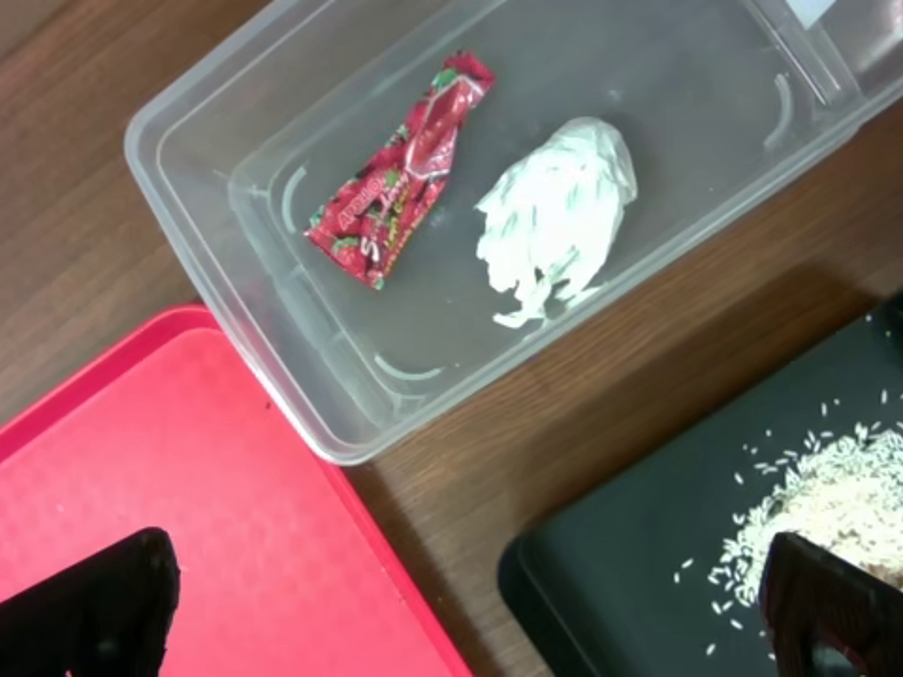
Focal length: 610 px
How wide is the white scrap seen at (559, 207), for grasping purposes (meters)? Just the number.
0.072
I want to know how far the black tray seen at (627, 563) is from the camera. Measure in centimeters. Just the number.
33.9
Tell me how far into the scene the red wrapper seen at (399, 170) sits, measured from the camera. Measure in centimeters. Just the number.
33.9
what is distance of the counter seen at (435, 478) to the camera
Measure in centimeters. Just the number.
35.6
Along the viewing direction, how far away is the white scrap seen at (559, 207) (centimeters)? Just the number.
31.7
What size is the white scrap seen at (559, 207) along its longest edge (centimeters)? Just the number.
10.3
